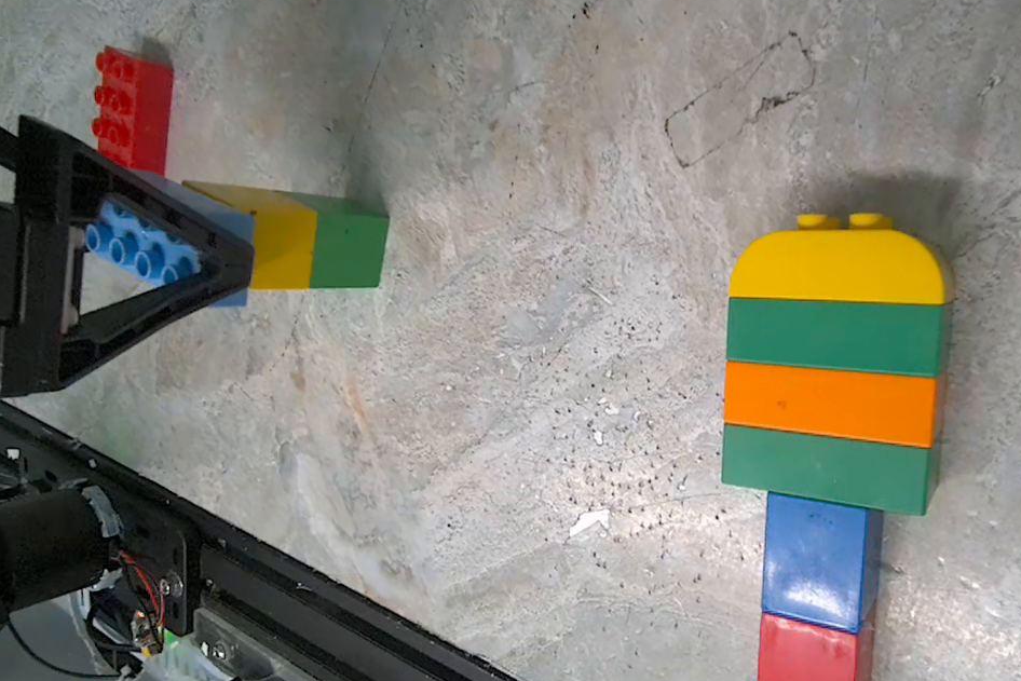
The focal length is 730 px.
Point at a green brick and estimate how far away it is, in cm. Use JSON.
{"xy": [873, 475], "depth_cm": 21.8}
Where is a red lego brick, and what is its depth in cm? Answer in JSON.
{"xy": [815, 659], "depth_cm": 23.5}
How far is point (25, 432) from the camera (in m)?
0.533
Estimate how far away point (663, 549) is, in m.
0.293
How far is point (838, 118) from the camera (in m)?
0.238
